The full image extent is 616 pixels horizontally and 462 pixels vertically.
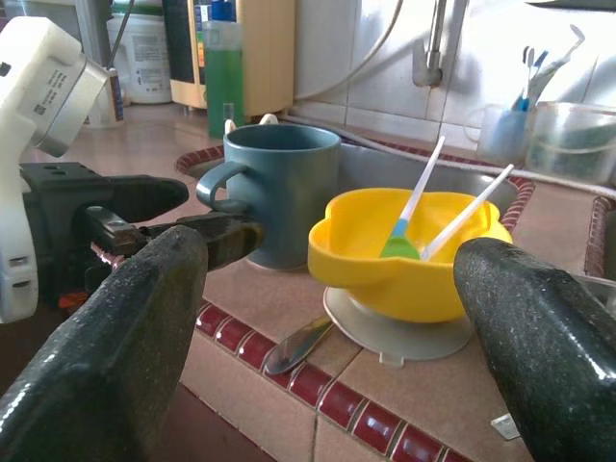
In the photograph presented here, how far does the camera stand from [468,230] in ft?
0.85

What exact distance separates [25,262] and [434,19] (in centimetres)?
62.6

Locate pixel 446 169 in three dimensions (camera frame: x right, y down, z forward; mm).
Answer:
(208, -85, 587)

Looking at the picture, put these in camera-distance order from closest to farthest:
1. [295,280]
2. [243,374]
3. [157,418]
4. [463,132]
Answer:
1. [157,418]
2. [243,374]
3. [295,280]
4. [463,132]

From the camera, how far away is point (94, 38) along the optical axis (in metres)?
0.79

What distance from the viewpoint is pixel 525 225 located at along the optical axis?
38.7cm

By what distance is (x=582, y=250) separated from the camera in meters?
0.34

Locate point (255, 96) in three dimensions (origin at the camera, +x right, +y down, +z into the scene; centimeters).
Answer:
(-9.4, -23.0, 69.0)

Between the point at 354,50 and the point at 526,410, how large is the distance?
2.401ft

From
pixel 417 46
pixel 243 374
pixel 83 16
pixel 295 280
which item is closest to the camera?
pixel 243 374

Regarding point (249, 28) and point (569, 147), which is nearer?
point (569, 147)

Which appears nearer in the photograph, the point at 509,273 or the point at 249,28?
the point at 509,273

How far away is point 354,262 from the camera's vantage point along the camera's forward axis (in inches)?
6.99

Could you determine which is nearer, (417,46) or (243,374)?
(243,374)

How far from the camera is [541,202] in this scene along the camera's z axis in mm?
446

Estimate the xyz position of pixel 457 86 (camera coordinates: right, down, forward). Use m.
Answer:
(0.242, -0.227, 0.627)

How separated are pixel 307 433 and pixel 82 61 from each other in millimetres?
202

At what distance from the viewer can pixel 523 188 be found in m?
0.49

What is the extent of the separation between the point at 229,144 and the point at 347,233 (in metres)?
0.09

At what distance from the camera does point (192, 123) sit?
0.71m

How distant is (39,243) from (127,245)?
37 mm

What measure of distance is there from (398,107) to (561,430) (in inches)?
27.21

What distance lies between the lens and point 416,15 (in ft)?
2.06
